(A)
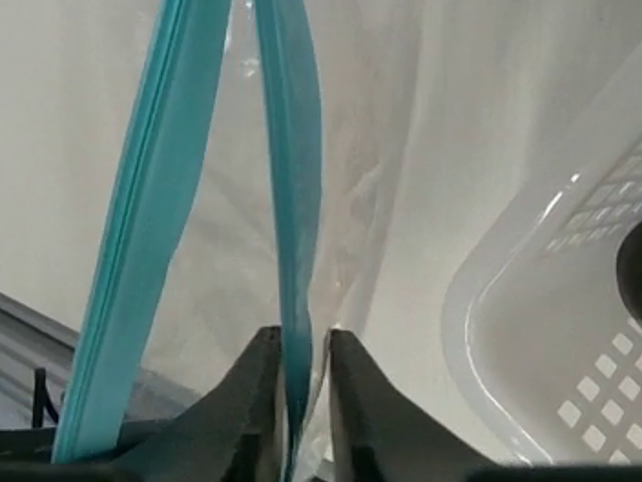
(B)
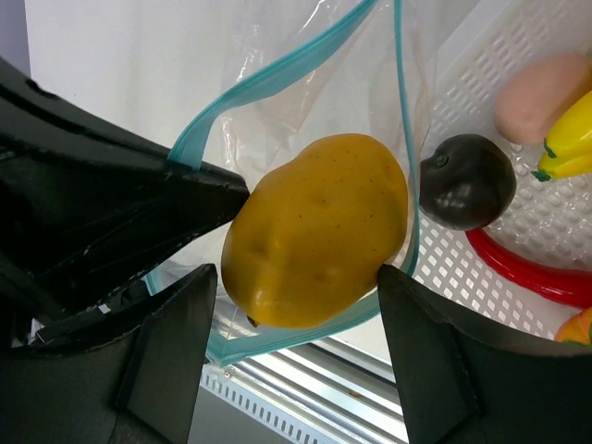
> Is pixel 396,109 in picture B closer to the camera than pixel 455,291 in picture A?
Nope
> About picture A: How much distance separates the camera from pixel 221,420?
94 mm
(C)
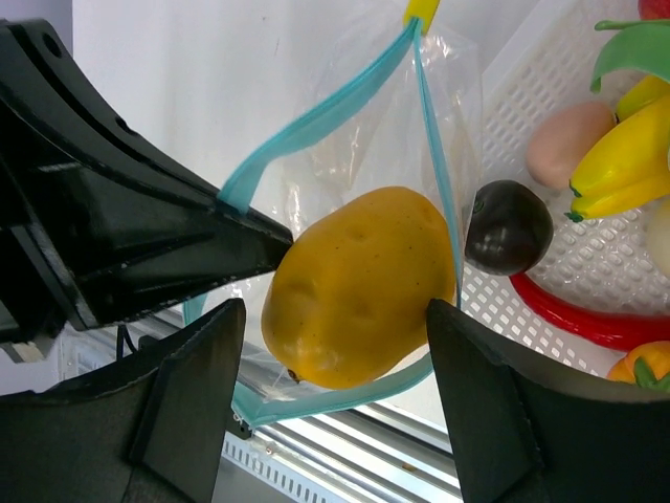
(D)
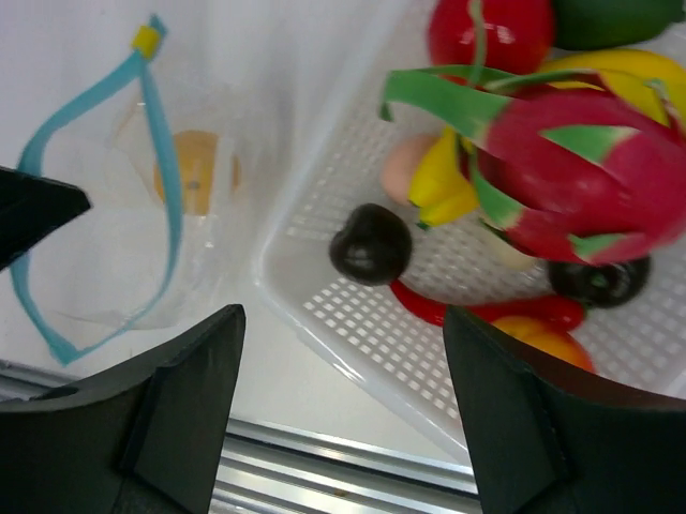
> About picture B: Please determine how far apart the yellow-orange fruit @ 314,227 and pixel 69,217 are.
80 mm
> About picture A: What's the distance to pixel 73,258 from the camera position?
511 mm
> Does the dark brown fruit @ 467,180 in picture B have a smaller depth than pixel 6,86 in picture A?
Yep
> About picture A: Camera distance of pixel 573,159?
185 mm
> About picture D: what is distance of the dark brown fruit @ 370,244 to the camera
312 mm
